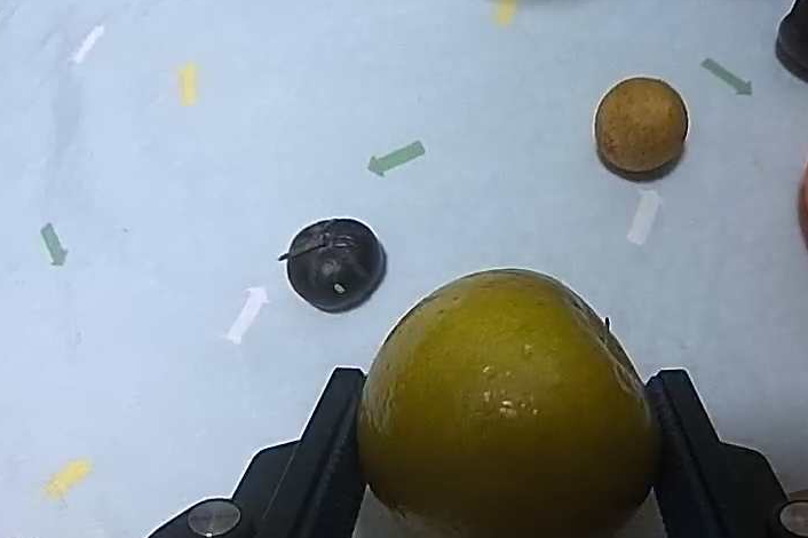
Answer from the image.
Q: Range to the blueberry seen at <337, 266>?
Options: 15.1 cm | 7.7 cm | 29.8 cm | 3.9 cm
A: 15.1 cm
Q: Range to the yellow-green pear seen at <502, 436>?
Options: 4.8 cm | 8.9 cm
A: 8.9 cm
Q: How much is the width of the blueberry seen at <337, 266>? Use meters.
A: 0.022 m
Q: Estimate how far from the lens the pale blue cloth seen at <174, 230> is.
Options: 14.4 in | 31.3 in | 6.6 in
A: 6.6 in
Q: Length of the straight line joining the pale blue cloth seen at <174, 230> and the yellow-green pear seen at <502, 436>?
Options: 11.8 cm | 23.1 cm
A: 11.8 cm
